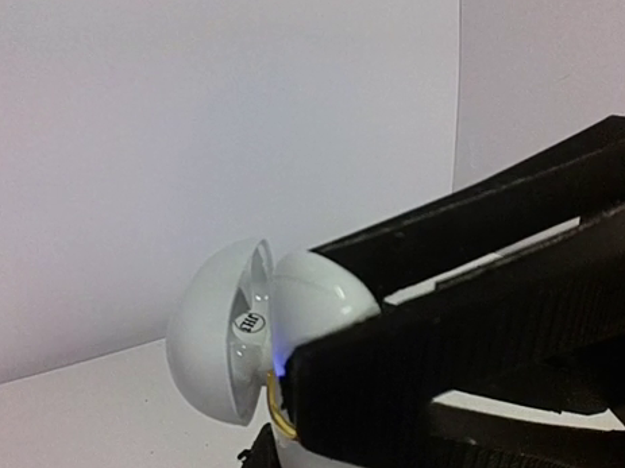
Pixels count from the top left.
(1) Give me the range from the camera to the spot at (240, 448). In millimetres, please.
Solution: Looks like 438 millimetres.
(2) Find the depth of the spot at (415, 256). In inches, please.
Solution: Approximately 3 inches.
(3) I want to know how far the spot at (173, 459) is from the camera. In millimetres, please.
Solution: I'd say 418 millimetres.
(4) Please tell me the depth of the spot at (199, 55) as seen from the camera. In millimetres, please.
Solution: It's about 567 millimetres away.
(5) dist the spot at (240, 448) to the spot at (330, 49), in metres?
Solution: roughly 0.58 metres
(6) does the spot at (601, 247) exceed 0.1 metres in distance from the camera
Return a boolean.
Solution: False
